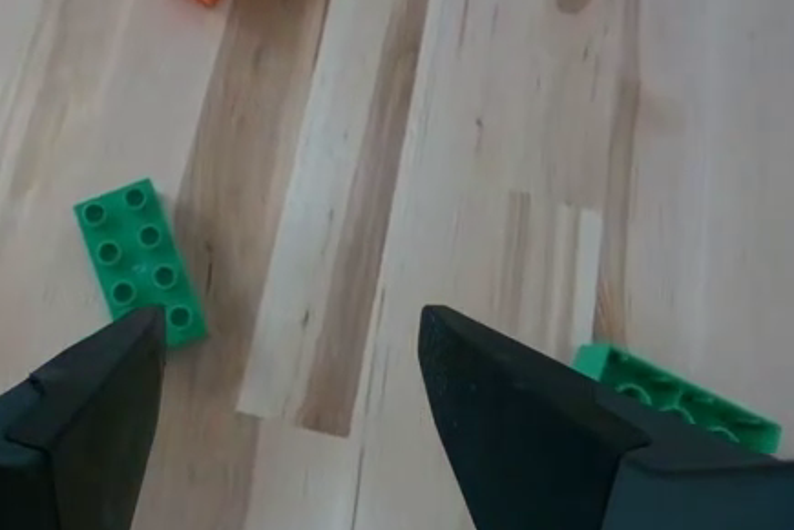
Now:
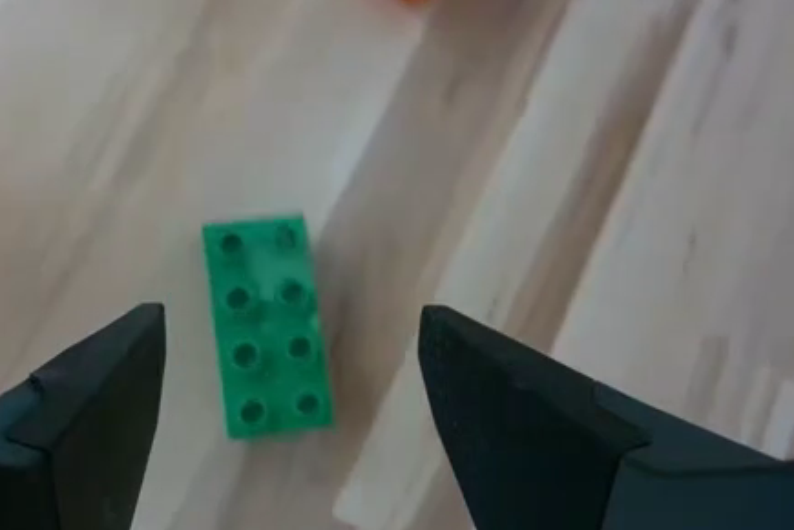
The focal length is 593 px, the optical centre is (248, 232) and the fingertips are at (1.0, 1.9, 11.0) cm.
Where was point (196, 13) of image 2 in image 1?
[44, 59]
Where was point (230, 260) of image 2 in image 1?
[97, 225]
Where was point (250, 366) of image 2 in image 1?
[129, 300]
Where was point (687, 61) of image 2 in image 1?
out of view
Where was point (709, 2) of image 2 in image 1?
out of view
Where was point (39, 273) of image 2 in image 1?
out of view
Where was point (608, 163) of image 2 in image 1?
[396, 82]
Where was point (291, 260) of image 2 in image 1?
[144, 213]
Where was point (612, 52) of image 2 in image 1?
out of view
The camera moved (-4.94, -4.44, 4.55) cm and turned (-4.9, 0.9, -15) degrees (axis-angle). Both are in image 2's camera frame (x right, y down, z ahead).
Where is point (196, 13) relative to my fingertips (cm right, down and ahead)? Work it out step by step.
Match in image 1: (44, 59)
Lens distortion: small
Without the rotation = (44, 59) rotated by (4.9, -0.9, 15) degrees = (87, -49)
Parallax in x = 87 - 196 = -109 px
Pixels from centre = 87 - 248 = -161 px
Depth = (focal length × move right - pixels from centre × move ahead) / parallax = (593 × (-4.94) - (-161) × 4.55) / (-109) = (-2929.42 - (-732.55)) / (-109) = -2196.87 / (-109) = 20.2 cm
Right of the camera = (x - centre x) × depth / focal length = (196 - 248) × 20.2 / 593 = -1.8 cm
Down from the camera = (y - centre y) × depth / focal length = (13 - 232) × 20.2 / 593 = -7.5 cm
From the fingertips = (right, down, depth) - fingertips = (-1.8, -7.5, 20.2) - (1.0, 1.9, 11.0) = (-2.8, -9.4, 9.2) cm
Is that point where the fingertips would close? no
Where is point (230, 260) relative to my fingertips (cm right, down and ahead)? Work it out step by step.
Match in image 1: (97, 225)
Lens distortion: small
Without the rotation = (97, 225) rotated by (4.9, -0.9, 15) degrees = (100, 134)
Parallax in x = 100 - 230 = -130 px
Pixels from centre = 100 - 248 = -148 px
Depth = (focal length × move right - pixels from centre × move ahead) / parallax = (593 × (-4.94) - (-148) × 4.55) / (-130) = (-2929.42 - (-673.4)) / (-130) = -2256.02 / (-130) = 17.4 cm
Right of the camera = (x - centre x) × depth / focal length = (230 - 248) × 17.4 / 593 = -0.5 cm
Down from the camera = (y - centre y) × depth / focal length = (260 - 232) × 17.4 / 593 = 0.8 cm
From the fingertips = (right, down, depth) - fingertips = (-0.5, 0.8, 17.4) - (1.0, 1.9, 11.0) = (-1.5, -1.1, 6.4) cm
Is that point where the fingertips would close? no
